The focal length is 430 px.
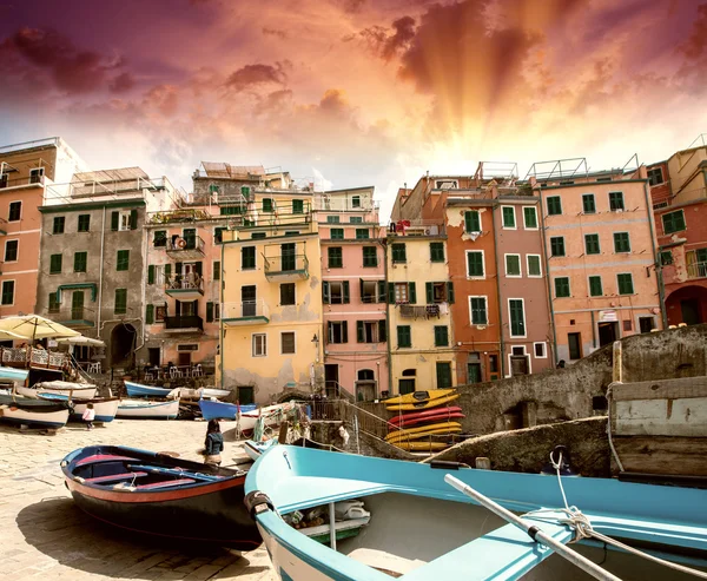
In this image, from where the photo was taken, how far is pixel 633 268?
3028 cm

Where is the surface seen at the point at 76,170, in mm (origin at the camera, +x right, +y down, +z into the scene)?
(-25500, -11045, 39812)

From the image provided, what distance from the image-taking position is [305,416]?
17.4 meters

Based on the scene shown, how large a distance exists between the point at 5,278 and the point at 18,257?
1.94 meters

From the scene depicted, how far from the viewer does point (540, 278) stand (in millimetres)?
31047

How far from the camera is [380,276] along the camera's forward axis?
30.5 metres

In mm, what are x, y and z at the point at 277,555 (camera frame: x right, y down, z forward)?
(-671, 2339, 3822)

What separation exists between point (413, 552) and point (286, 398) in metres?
22.5

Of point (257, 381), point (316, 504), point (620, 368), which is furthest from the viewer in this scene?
point (257, 381)

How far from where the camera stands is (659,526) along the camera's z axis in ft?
12.8

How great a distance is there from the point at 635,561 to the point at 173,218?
36322mm

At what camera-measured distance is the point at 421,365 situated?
1150 inches

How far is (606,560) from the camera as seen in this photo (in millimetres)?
4137

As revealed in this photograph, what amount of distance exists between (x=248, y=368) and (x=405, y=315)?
11.2 metres

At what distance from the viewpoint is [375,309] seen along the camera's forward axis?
30.0 meters

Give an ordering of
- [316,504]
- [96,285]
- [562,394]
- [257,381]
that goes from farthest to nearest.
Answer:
[96,285] → [257,381] → [562,394] → [316,504]

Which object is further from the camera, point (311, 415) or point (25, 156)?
point (25, 156)

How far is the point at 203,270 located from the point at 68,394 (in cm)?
1647

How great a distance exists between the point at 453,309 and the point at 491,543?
27471 millimetres

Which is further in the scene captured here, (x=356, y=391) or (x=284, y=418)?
(x=356, y=391)

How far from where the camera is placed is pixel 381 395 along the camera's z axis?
93.5 ft

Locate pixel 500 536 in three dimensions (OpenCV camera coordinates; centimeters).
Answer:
(122, 204, 359)

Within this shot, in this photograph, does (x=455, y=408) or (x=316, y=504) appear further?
(x=455, y=408)
